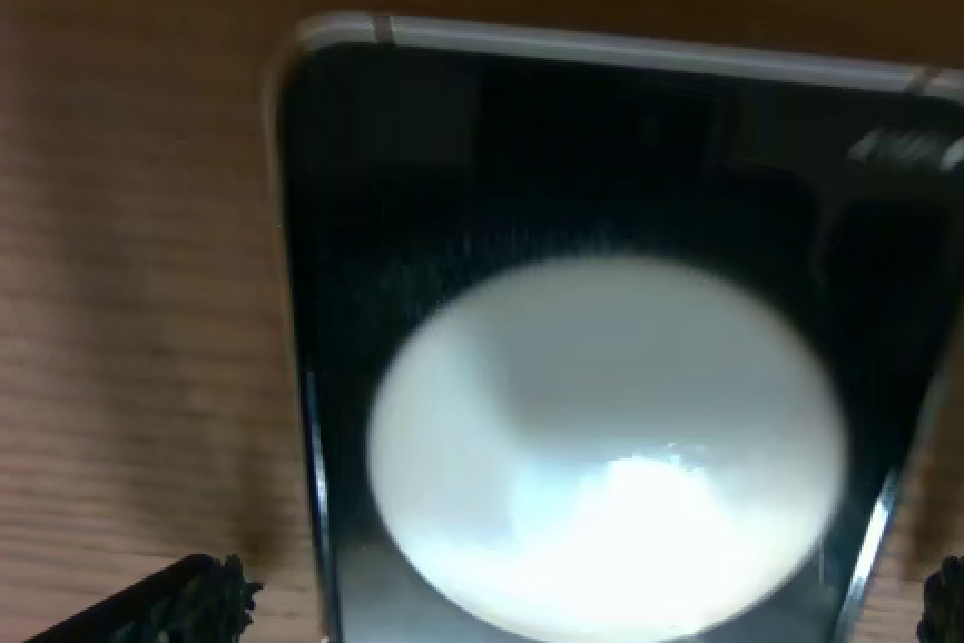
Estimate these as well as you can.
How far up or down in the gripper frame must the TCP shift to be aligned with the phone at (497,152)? Up: 58 mm.
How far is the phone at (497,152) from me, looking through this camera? 71 mm.
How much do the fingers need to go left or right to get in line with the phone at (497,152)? Left: 8 mm.
